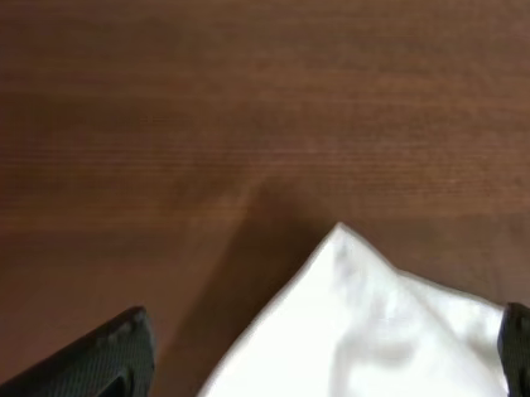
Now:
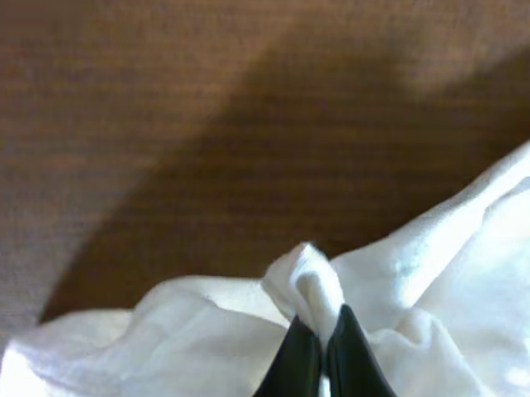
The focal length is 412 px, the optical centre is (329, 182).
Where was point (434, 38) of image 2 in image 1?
[471, 292]
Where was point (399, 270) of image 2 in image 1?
out of view
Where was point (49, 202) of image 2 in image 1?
out of view
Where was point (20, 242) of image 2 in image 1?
out of view
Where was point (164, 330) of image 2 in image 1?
out of view
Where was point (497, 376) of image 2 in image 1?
out of view
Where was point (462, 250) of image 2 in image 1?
out of view
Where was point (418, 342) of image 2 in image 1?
out of view
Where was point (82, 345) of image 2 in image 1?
out of view
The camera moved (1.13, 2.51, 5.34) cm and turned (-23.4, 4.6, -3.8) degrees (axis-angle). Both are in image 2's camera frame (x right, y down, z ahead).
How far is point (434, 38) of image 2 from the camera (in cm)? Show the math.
Match in image 1: (471, 292)
Lens distortion: small
Corrected for the turn = (471, 292) rotated by (23.4, -4.6, 3.8) degrees = (430, 128)
Parallax in y = 128 - 38 = 90 px
Pixels from centre = 128 - 182 = -54 px
Depth = (focal length * move down - pixels from centre * move ahead) / parallax = (412 * 2.51 - (-54) * 5.34) / 90 = (1034.12 - (-288.36)) / 90 = 1322.48 / 90 = 14.7 cm
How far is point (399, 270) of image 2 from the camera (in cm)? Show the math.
Match in image 1: out of view, so can't triangulate
Depth by eye: about 14.1 cm
